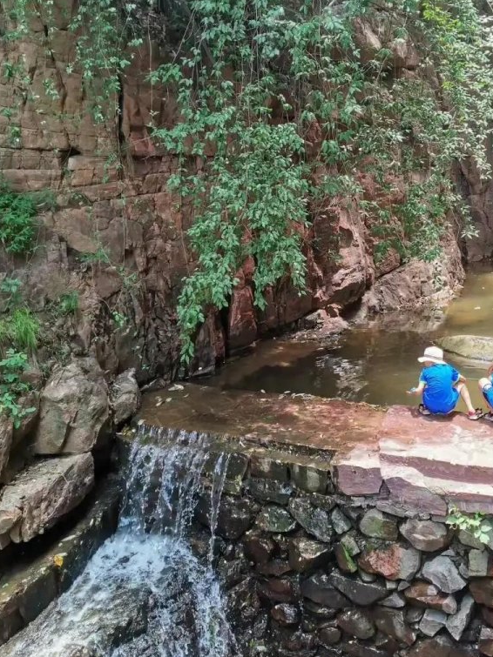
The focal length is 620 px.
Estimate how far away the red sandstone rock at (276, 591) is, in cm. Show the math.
Edge pixels: (258, 588), (298, 588)
Physical size ≈ 35.2 cm
Size in pixels = 298 - 258 = 40 px
Depth = focal length · physical size / size in pixels = 620 · 35.2 / 40 = 545.6 cm
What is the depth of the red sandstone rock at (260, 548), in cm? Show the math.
Edge pixels: (257, 530), (257, 564)
Physical size ≈ 30.1 cm
Size in pixels = 564 - 530 = 34 px
Depth = focal length · physical size / size in pixels = 620 · 30.1 / 34 = 548.9 cm
